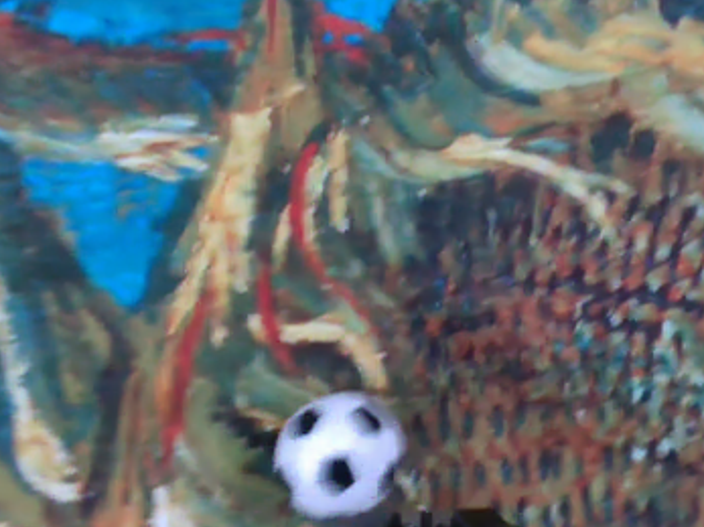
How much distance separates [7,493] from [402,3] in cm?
18.6

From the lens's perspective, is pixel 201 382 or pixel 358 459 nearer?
pixel 358 459

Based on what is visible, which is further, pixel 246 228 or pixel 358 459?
pixel 246 228

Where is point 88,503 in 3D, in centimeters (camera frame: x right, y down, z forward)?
(-7.8, 7.2, 28.0)

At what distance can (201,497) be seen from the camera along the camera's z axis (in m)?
0.280

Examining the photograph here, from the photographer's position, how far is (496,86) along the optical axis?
0.273 m

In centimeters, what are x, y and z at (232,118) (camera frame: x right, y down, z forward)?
(-3.5, -4.2, 27.4)

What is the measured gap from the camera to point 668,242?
274 mm

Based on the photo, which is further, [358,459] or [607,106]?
[607,106]

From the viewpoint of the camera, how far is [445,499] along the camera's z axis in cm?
27.9

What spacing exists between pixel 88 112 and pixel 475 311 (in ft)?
0.417

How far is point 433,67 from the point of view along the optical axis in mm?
273

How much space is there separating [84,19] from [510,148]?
129 millimetres

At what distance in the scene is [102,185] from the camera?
27.6 cm

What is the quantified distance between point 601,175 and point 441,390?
0.268 ft

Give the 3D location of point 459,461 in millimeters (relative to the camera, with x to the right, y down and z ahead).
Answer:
(33, 61, 278)

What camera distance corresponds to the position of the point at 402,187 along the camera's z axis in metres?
0.274

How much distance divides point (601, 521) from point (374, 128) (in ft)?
0.460

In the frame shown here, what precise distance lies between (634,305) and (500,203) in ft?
0.171

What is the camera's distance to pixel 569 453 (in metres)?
0.278

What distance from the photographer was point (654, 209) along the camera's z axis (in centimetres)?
27.4
